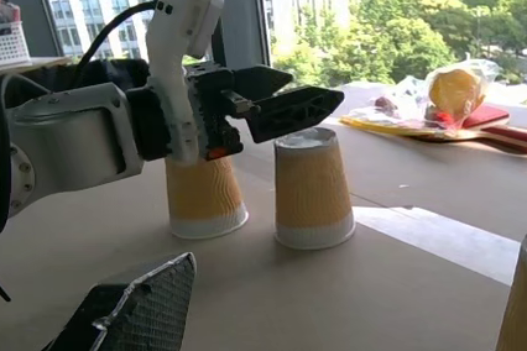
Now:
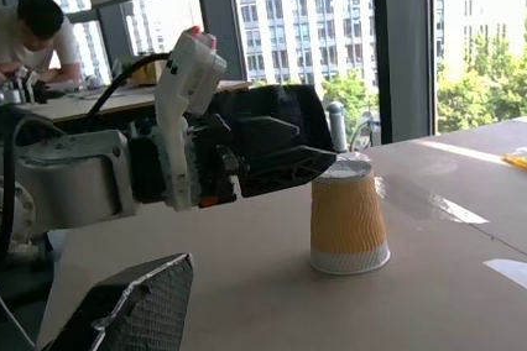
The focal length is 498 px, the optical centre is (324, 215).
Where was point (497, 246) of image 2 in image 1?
hidden
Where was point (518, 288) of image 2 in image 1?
[364, 230]
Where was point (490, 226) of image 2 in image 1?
hidden
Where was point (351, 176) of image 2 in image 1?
moved
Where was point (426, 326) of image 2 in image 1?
[287, 273]
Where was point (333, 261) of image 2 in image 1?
[191, 227]
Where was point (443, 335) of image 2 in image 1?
[304, 278]
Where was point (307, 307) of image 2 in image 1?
hidden
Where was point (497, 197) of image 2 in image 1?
hidden
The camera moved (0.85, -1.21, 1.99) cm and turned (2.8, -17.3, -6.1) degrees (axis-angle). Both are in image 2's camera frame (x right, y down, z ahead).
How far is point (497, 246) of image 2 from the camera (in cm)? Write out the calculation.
Match in image 1: hidden, so can't triangulate
Estimated depth ≈ 44.7 cm
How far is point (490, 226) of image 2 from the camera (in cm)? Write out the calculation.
Match in image 1: hidden, so can't triangulate
Estimated depth ≈ 48.7 cm
